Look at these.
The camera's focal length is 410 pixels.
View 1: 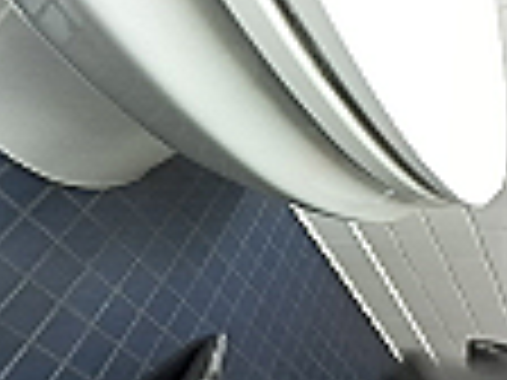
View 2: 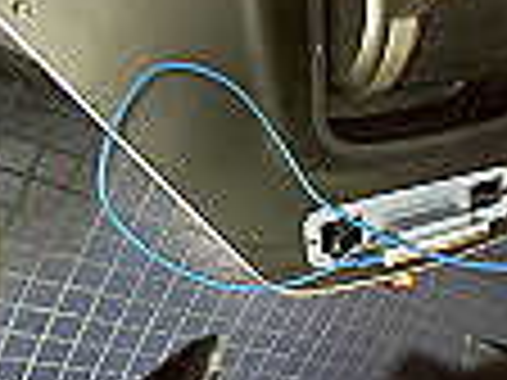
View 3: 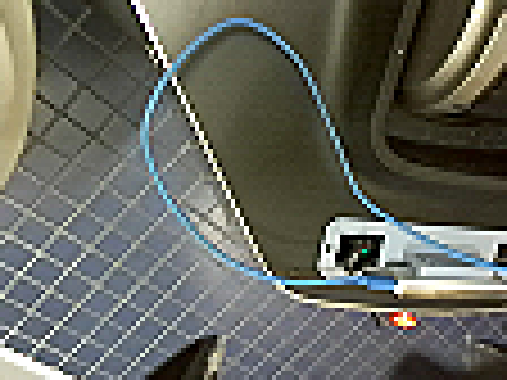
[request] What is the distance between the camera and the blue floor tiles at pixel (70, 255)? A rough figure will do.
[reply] roughly 65 cm
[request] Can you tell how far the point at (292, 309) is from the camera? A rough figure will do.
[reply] roughly 77 cm
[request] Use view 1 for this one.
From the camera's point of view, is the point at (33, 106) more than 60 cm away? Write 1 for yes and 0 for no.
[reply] 0
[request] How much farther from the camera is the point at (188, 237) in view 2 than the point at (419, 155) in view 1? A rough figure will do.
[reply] 49 cm
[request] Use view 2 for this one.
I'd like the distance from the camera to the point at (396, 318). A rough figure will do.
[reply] roughly 90 cm
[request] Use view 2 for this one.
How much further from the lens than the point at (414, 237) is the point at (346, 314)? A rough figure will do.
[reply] roughly 51 cm
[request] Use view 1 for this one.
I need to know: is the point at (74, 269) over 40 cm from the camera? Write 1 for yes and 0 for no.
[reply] 1
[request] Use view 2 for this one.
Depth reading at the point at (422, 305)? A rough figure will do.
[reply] roughly 91 cm
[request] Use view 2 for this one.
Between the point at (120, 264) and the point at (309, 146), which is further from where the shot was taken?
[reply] the point at (120, 264)
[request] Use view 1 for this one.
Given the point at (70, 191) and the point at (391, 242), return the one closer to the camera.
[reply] the point at (70, 191)
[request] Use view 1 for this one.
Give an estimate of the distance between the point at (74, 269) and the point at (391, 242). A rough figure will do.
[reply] roughly 61 cm
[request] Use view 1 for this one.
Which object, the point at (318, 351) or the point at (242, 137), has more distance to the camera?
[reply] the point at (318, 351)
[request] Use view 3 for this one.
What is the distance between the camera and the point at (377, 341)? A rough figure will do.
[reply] roughly 84 cm
